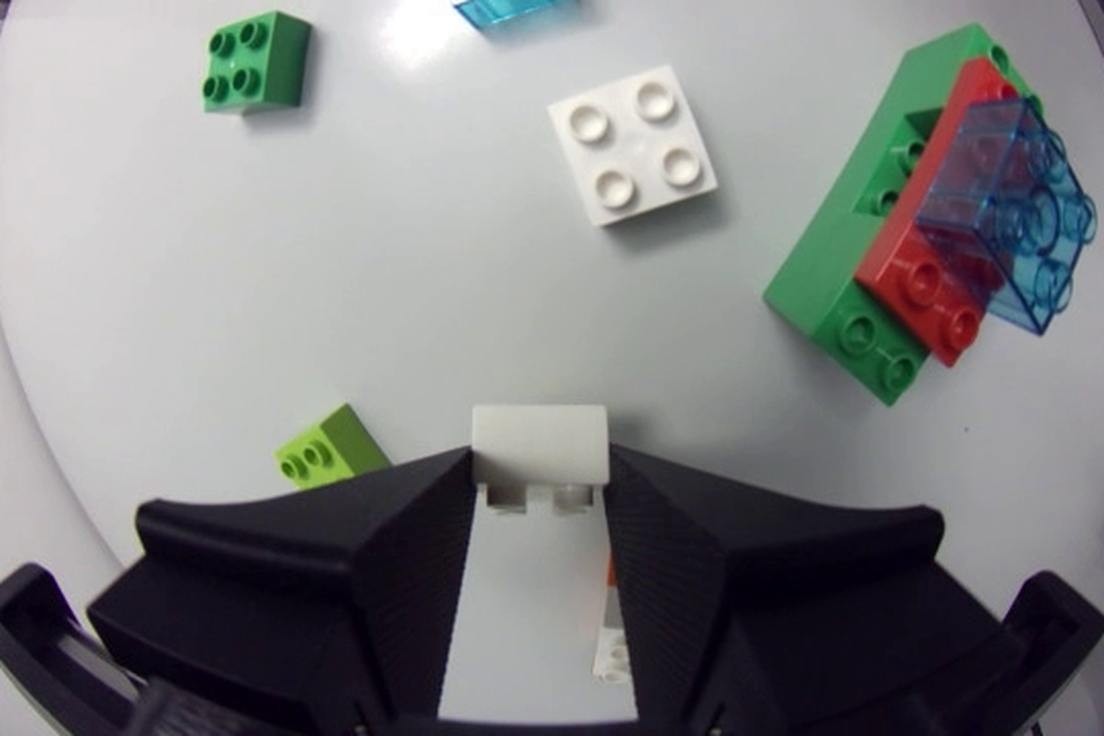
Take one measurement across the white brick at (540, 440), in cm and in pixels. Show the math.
Physical span ≈ 1.9 cm
Endpoints: (540, 405), (540, 489)
Span in the image = 489 - 405 = 84 px
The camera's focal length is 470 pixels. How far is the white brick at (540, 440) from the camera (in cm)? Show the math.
Distance = focal length · physical span / span in the image = 470 · 1.9 / 84 = 10.6 cm
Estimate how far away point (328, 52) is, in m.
0.120
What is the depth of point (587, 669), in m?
0.182
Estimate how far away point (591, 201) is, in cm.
10.2
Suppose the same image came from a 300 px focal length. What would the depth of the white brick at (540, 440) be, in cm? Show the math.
Distance = focal length · physical span / span in the image = 300 · 1.9 / 84 = 6.8 cm
